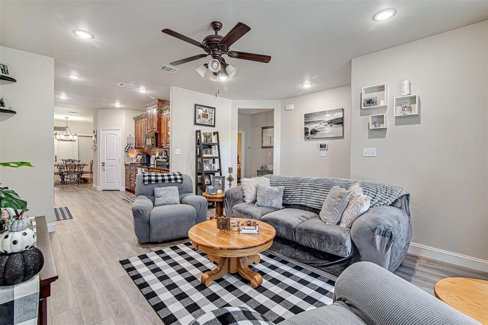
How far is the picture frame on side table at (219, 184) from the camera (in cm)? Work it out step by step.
Edge pixels: (216, 175), (216, 191)
Actual size ≈ 29.4 cm
Size in pixels = 191 − 175 = 16 px
Focal length ≈ 230 px
Distance from the camera = focal length × actual size / size in pixels = 230 × 29.4 / 16 = 422.6 cm
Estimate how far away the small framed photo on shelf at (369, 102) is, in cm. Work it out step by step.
Edge pixels: (362, 103), (377, 101)
Actual size ≈ 21.2 cm
Size in pixels = √((377 − 362)² + (103 − 101)²) = 15 px
Distance from the camera = focal length × actual size / size in pixels = 230 × 21.2 / 15 = 325.1 cm
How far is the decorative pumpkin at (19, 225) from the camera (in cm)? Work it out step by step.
Edge pixels: (6, 226), (30, 224)
Actual size ≈ 11.4 cm
Size in pixels = √((30 − 6)² + (226 − 224)²) = 24 px
Distance from the camera = focal length × actual size / size in pixels = 230 × 11.4 / 24 = 109.2 cm
